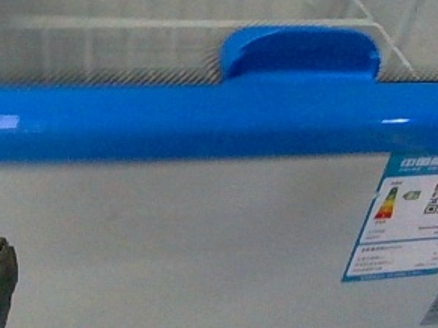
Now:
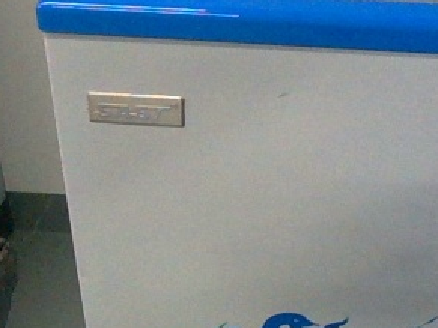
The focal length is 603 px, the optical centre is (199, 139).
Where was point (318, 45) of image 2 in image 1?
[160, 156]
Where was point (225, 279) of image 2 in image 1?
out of view
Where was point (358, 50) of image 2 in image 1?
[216, 156]
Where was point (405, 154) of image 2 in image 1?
[276, 257]
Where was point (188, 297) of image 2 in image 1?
out of view
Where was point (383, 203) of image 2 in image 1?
[249, 305]
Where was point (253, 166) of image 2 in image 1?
[83, 290]
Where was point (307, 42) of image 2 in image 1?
[145, 154]
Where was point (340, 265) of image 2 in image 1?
out of view
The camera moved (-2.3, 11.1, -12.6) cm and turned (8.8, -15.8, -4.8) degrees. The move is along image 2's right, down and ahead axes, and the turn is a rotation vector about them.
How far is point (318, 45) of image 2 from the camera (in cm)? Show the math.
Same point in image 1: (160, 156)
Lens distortion: small
Without the rotation = (160, 156) rotated by (-8.8, 15.8, 4.8) degrees = (324, 255)
Shift in y = 255 - 45 = 210 px
Pixels from centre = 255 - 139 = 116 px
Depth = (focal length × move down - pixels from centre × move ahead) / shift = (603 × 11.1 - 116 × (-12.6)) / 210 = (6693.3 - (-1461.6)) / 210 = 8154.9 / 210 = 38.8 cm
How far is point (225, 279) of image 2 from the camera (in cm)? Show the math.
Same point in image 1: out of view, so can't triangulate
Depth by eye ≈ 50.5 cm
